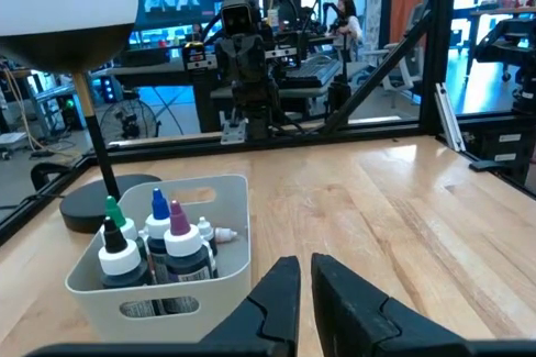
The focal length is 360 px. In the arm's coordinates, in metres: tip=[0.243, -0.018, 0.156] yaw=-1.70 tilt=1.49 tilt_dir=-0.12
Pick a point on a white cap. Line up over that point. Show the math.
White cap: at (120, 263)
Going straight down, the gripper lands: below the image
Error right in the image ~ -0.124 m
Error up in the image ~ 0.122 m
Image right, in the arm's axes = (cos(yaw), sin(yaw)) = (cos(-1.70), sin(-1.70)) = (-0.129, -0.992)
Image up, in the arm's axes = (-sin(yaw), cos(yaw)) = (0.992, -0.129)
Move = error right * image right + error up * image up = -0.124 * (-0.129, -0.992) + 0.122 * (0.992, -0.129) = (0.137, 0.107) m
Target = tip + move = (0.243, -0.018) + (0.137, 0.107) = (0.380, 0.089) m
Distance to move = sqrt(0.137**2 + 0.107**2) = 0.174 m
Lined up to begin with (within 0.02 m)? 0.174 >= 0.02, so no
